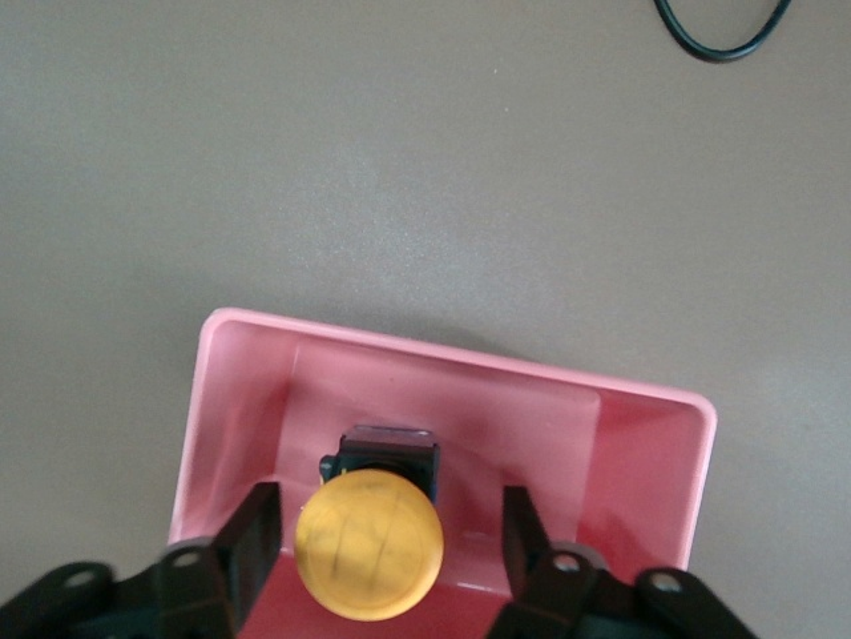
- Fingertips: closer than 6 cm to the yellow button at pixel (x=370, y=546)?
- yes
